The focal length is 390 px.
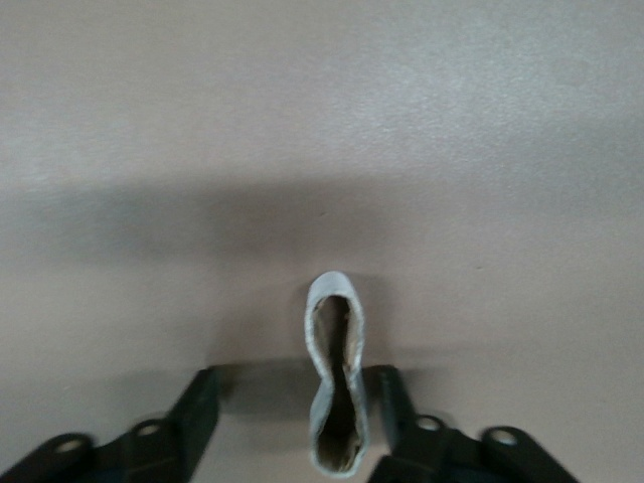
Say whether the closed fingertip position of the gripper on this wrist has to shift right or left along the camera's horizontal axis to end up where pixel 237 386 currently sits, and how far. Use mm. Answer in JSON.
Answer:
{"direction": "left", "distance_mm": 22}

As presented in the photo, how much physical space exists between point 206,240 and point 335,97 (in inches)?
2.62

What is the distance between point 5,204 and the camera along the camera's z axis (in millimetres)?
137

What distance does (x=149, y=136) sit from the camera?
13.2 centimetres

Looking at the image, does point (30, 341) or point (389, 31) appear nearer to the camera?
point (389, 31)

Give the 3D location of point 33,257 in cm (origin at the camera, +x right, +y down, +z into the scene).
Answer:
(-10.6, 0.5, 14.1)

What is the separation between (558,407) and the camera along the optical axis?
148mm

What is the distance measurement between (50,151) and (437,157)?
0.133 metres

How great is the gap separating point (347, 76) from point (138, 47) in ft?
0.226

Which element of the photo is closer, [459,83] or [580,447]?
[459,83]

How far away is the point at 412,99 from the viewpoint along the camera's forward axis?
12.8cm

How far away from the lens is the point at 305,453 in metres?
0.155

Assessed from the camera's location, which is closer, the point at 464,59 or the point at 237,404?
the point at 464,59

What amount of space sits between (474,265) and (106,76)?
14.1 centimetres

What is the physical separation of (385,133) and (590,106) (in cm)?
6.8

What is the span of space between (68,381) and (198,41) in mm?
136

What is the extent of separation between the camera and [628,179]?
0.132 meters

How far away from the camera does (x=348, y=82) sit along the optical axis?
0.127m

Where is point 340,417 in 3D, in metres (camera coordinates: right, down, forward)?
(0.006, 0.065, 0.145)

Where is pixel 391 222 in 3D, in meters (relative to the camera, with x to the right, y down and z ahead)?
(0.024, -0.007, 0.136)

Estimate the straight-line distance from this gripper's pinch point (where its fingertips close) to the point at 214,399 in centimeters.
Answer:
3.4

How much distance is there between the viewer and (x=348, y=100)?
0.420 feet

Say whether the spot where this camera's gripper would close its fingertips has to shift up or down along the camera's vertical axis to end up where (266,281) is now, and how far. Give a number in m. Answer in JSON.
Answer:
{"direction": "up", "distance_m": 0.046}

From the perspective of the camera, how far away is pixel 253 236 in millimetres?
138

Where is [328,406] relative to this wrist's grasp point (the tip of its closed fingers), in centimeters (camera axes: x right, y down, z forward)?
(1.2, -0.5, -3.3)
